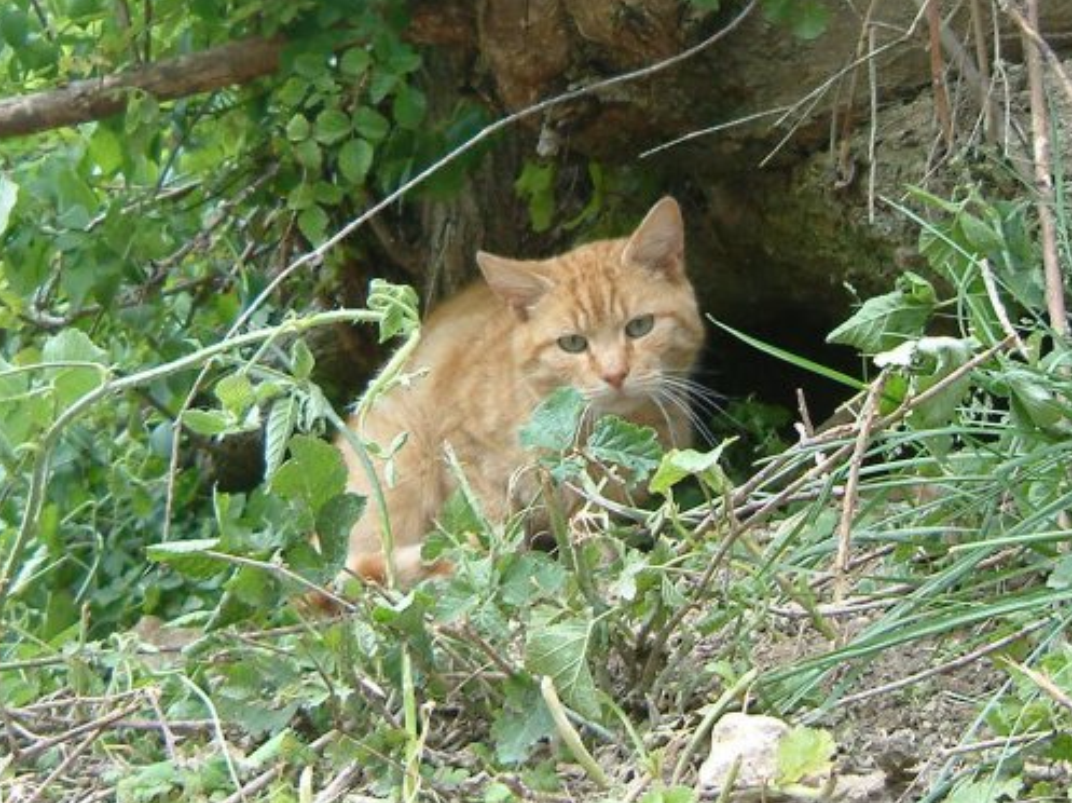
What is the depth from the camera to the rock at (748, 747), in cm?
199.4
